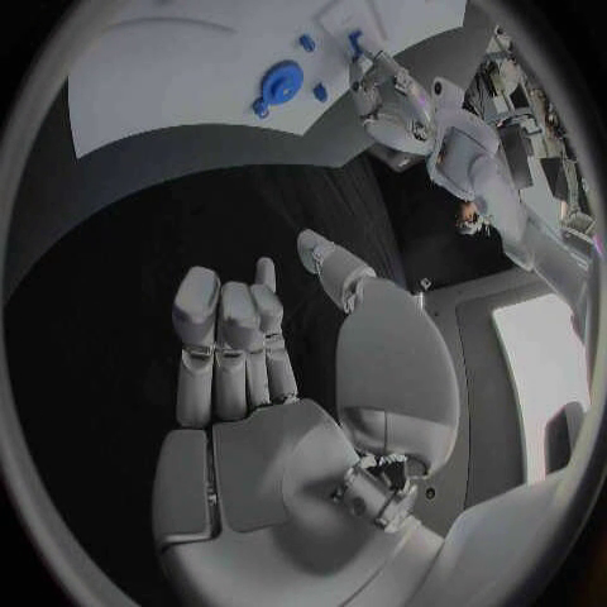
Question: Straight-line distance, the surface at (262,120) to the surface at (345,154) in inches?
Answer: Roughly 19.9 inches in a straight line.

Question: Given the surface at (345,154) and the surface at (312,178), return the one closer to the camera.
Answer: That's the surface at (345,154).

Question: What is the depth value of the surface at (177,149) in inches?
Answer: The depth is 6.5 inches.

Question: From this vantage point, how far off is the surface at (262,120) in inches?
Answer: Maybe 8.4 inches.

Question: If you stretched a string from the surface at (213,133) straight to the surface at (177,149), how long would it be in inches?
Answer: About 2.2 inches.

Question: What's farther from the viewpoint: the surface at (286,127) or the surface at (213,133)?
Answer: I think the surface at (286,127).

